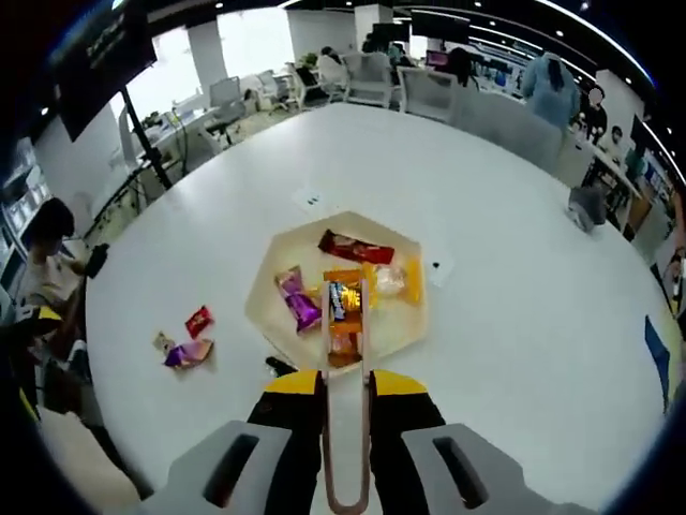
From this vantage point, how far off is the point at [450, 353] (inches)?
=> Around 8.6 inches.
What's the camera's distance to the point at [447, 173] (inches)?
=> Roughly 16.7 inches from the viewpoint.
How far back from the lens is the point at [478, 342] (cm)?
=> I'd say 22.1 centimetres.
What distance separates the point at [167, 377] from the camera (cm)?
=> 20.7 centimetres.
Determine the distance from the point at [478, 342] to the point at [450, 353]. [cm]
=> Straight line: 3.9 centimetres.
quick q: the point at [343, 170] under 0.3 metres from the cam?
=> nope
